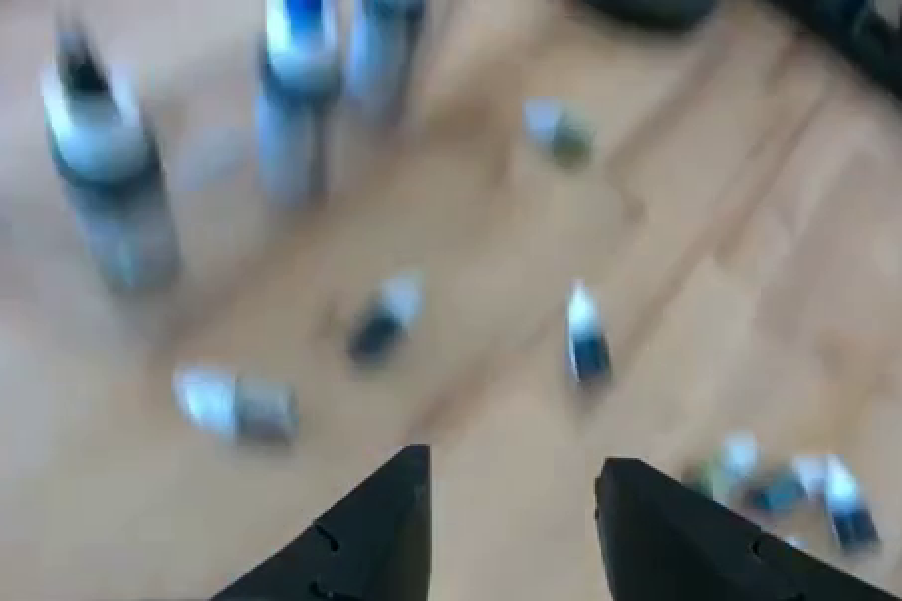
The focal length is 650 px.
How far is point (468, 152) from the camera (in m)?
0.37
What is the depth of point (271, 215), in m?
0.32
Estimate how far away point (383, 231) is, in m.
0.34
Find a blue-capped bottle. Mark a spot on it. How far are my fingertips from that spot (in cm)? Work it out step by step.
Where the fingertips would meet: at (523, 477), depth ≈ 11.0 cm
Blue-capped bottle: at (301, 66), depth ≈ 24.8 cm
Forward = object depth − fingertip depth = 24.8 − 11.0 = 13.8 cm
Right of the fingertips ≈ -7.3 cm
Down from the fingertips ≈ -13.4 cm
Distance = √(forward² + right² + down²) = √(13.8² + (-7.3)² + (-13.4)²) = 20.6 cm
